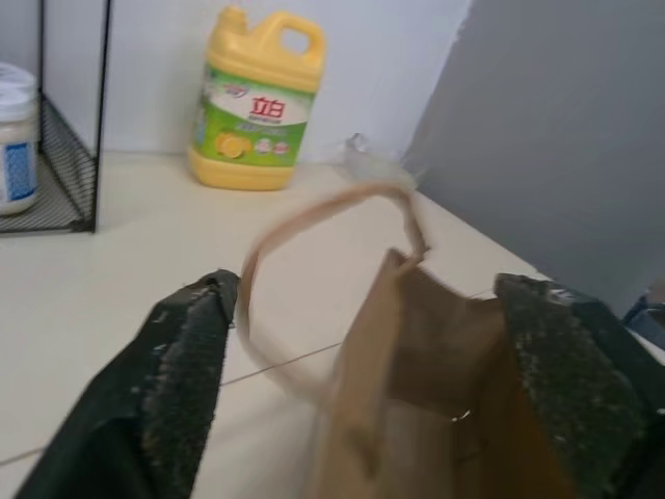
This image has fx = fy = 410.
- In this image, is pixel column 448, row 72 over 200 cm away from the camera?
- no
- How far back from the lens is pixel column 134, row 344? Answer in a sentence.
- From the lens, pixel column 134, row 344 is about 6.7 cm away.
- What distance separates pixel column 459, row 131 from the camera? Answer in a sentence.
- Pixel column 459, row 131 appears at a camera distance of 83.1 cm.
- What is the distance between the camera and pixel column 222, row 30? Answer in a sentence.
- The camera's distance to pixel column 222, row 30 comes out to 44.1 cm.
